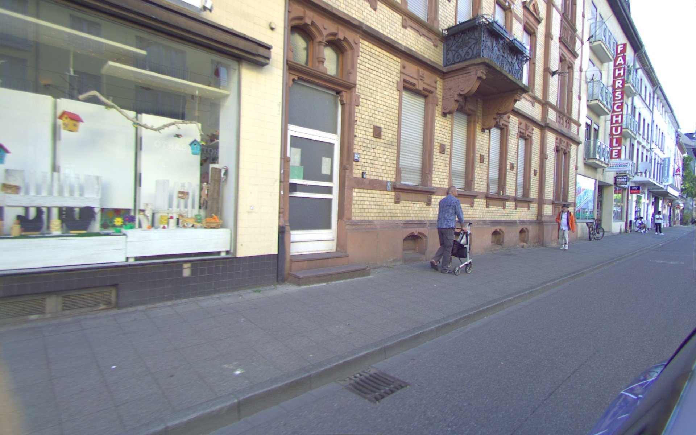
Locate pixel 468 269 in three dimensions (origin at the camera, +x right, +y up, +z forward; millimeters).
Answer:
(2757, -1186, 7919)

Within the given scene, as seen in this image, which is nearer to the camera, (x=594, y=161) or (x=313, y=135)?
(x=313, y=135)

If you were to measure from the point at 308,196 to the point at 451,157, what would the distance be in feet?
15.1

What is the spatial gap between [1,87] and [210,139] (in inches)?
99.6

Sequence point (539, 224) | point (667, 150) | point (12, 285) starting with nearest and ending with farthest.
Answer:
point (12, 285)
point (539, 224)
point (667, 150)

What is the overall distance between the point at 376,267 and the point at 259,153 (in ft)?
10.9

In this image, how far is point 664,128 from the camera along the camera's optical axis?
38.2 meters

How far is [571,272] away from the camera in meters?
8.64

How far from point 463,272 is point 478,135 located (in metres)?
4.58

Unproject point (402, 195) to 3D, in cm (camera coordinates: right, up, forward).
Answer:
(132, 39, 805)

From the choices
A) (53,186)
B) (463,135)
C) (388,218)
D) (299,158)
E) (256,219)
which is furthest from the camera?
(463,135)

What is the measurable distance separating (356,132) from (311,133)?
0.99 m

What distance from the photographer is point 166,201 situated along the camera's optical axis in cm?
513

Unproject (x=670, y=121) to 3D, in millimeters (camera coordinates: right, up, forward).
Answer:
(38200, 10318, 41958)

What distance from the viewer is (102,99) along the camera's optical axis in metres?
4.34

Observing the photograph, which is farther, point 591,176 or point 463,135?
point 591,176

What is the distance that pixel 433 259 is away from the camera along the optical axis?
7459 mm

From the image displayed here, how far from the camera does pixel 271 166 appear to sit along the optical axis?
5.51 m

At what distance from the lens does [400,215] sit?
26.4 feet

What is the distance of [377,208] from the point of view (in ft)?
24.6

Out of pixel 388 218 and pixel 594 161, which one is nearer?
pixel 388 218

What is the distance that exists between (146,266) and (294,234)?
2.51 meters

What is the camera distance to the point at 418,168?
8.76 meters
